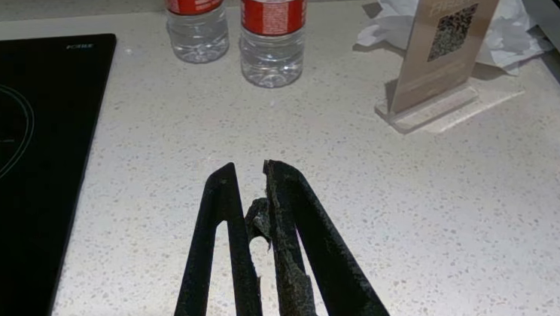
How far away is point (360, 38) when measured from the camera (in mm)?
557

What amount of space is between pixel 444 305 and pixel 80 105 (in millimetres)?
383

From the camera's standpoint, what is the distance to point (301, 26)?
0.48 m

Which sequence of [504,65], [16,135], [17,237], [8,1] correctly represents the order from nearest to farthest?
1. [17,237]
2. [16,135]
3. [504,65]
4. [8,1]

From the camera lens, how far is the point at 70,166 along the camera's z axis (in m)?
0.43

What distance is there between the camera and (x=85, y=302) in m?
0.34

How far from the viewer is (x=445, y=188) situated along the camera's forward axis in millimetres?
422

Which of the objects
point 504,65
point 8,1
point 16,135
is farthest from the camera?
point 8,1

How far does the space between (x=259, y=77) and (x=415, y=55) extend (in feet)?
0.51

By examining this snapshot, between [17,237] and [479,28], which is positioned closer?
[17,237]

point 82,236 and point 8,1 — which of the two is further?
point 8,1

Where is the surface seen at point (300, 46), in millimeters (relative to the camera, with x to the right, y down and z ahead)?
(19, -109, 495)

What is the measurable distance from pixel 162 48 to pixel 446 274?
0.39m

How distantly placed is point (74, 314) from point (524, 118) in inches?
16.96

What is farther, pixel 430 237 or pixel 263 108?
pixel 263 108

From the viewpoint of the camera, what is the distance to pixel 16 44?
0.56 m

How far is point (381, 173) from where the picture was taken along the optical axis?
43.2 cm

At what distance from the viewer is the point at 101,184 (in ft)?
1.37

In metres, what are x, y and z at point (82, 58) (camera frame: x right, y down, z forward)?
(-0.227, -0.114, 0.542)

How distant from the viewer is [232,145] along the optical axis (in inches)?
17.83

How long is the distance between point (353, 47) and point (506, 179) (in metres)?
0.22

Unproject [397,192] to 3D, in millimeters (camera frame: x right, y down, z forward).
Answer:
(97, 30, 418)

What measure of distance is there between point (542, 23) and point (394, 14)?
0.14 metres
